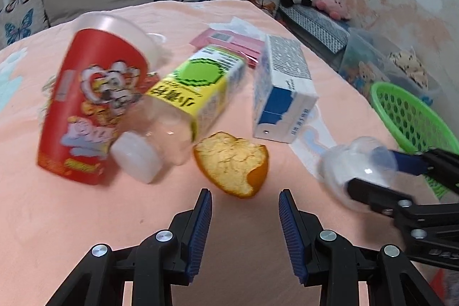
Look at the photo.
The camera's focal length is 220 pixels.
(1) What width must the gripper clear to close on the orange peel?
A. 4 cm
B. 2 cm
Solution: A
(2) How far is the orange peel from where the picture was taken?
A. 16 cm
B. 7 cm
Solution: A
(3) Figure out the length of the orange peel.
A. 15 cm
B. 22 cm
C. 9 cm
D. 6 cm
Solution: D
